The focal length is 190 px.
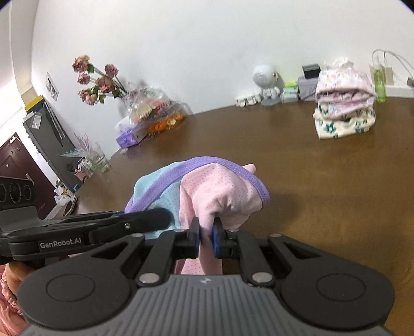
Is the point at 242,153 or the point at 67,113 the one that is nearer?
the point at 242,153

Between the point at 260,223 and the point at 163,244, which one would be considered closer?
the point at 163,244

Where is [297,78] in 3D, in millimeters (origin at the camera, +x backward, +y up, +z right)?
(-483, 290, 272)

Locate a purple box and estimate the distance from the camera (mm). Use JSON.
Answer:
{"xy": [126, 138], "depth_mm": 818}

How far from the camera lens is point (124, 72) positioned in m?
0.839

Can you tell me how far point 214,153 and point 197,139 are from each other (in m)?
0.135

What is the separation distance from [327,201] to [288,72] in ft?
1.470

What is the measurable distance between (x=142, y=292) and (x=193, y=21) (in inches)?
28.19

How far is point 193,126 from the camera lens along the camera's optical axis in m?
0.685

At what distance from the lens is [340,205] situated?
19.7 centimetres

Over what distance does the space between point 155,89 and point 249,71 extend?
45.4cm

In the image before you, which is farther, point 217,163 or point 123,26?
point 123,26

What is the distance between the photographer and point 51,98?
1.732 metres

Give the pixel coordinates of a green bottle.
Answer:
(379, 83)

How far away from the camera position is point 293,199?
24.4 cm

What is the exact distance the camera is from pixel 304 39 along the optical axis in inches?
15.02

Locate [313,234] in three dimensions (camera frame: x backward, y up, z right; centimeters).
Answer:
(-19.0, -7.0, 12.2)

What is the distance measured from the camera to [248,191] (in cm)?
14.5

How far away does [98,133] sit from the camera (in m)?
1.574
